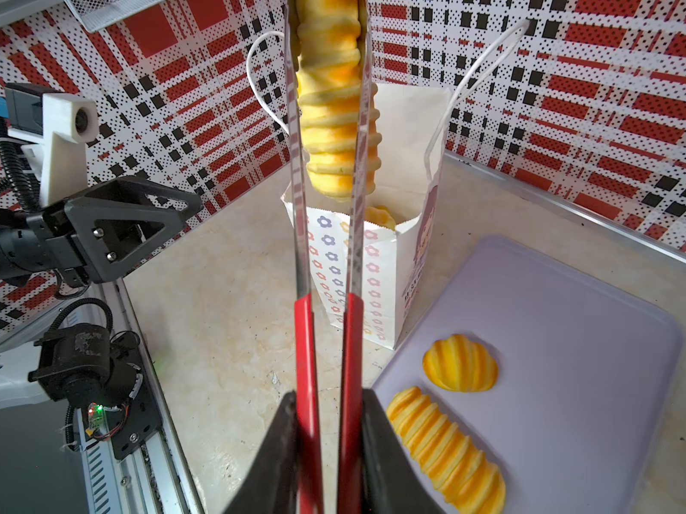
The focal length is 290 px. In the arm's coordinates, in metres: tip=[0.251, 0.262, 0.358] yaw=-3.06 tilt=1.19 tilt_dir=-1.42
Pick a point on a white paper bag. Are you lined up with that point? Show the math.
White paper bag: at (410, 106)
Where the gripper would land if lowered straight down: (325, 415)
Offset right in the image ~ 0.097 m
Offset up in the image ~ 0.343 m
Image right, in the arm's axes = (cos(yaw), sin(yaw)) = (cos(-3.06), sin(-3.06)) = (-0.997, -0.082)
Image up, in the arm's axes = (-sin(yaw), cos(yaw)) = (0.082, -0.997)
Move = offset right * image right + offset up * image up = 0.097 * (-0.997, -0.082) + 0.343 * (0.082, -0.997) = (-0.069, -0.350) m
New position = tip + move = (0.251, 0.262) + (-0.069, -0.350) = (0.182, -0.088) m
Length of the move = sqrt((-0.069)**2 + (-0.350)**2) = 0.357 m
Lined up (within 0.02 m)? 0.357 >= 0.02, so no
